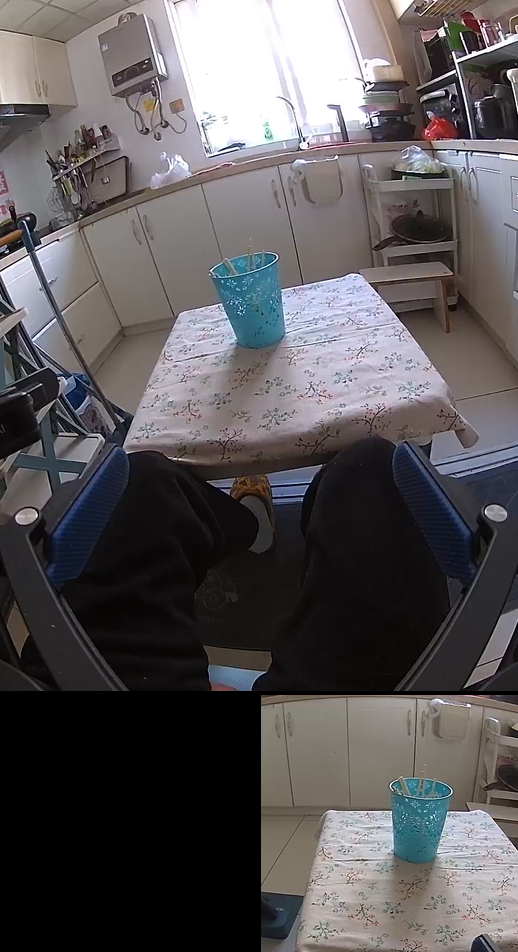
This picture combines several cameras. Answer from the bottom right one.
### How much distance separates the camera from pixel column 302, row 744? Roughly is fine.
The distance between the camera and pixel column 302, row 744 comes out to 1.52m.

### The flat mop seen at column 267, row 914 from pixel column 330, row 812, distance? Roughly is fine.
Measured point to point, the flat mop seen at column 267, row 914 and pixel column 330, row 812 are 0.44m apart.

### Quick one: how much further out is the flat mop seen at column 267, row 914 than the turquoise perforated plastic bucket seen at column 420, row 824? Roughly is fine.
With the turquoise perforated plastic bucket seen at column 420, row 824 set to zero depth, the flat mop seen at column 267, row 914 sits at 0.32m.

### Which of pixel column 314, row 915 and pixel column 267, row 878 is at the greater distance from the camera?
Of pixel column 314, row 915 and pixel column 267, row 878, the one sitting further away is pixel column 267, row 878.

